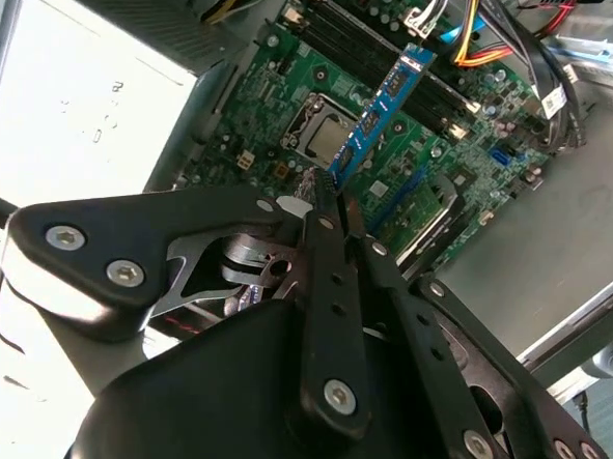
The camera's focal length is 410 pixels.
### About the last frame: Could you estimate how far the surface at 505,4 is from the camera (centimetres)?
25.8 centimeters

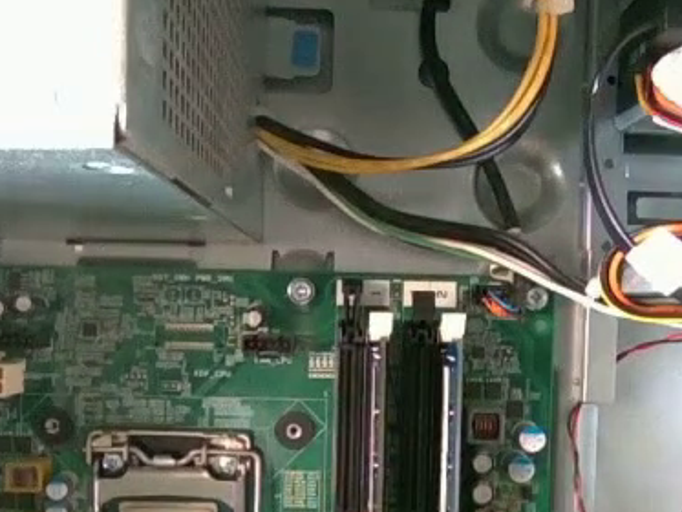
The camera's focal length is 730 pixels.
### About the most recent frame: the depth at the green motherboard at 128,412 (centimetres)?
22.2 centimeters

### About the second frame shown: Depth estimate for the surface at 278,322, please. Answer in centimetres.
22.4 centimeters

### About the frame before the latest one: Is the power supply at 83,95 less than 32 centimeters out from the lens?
Yes

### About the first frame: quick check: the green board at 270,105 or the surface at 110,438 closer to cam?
The surface at 110,438

